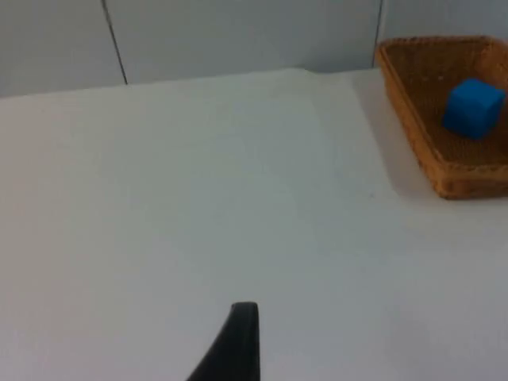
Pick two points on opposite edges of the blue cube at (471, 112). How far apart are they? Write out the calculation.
Real span ≈ 6.9 cm
Endpoints: (463, 135), (482, 82)
Span in pixels = √((482 - 463)² + (135 - 82)²) = 56 px
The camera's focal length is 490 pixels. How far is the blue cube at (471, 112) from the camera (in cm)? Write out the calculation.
Depth = focal length · real span / span in pixels = 490 · 6.9 / 56 = 60.4 cm
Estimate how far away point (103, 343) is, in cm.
45.1
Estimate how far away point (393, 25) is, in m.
0.760
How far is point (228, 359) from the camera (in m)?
0.083
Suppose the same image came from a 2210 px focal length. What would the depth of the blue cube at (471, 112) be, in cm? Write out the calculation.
Depth = focal length · real span / span in pixels = 2210 · 6.9 / 56 = 272.3 cm
